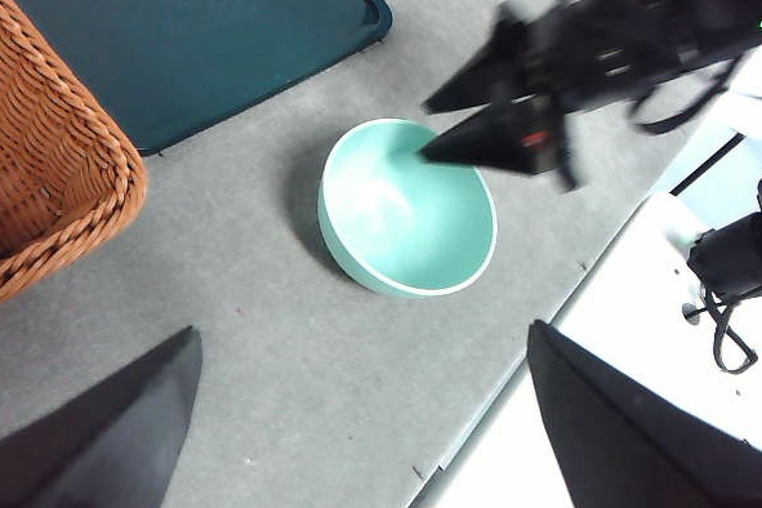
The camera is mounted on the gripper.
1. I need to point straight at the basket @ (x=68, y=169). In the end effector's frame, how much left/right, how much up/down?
It's 15.8 centimetres to the left and 2.3 centimetres down in the gripper's frame.
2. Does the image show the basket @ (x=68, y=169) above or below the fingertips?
The basket @ (x=68, y=169) appears above the fingertips in the image.
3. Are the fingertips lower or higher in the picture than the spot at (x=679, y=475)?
The fingertips are higher in the picture.
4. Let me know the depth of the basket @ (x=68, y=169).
It's about 31.0 centimetres away.
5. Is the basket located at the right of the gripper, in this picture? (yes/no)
no
